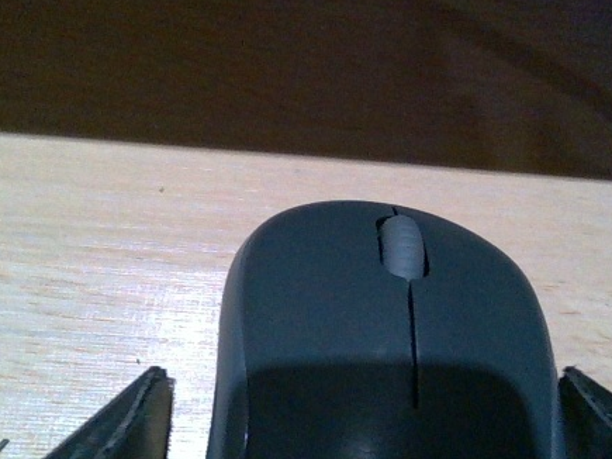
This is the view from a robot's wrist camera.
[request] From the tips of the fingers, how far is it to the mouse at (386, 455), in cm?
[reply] 2.2
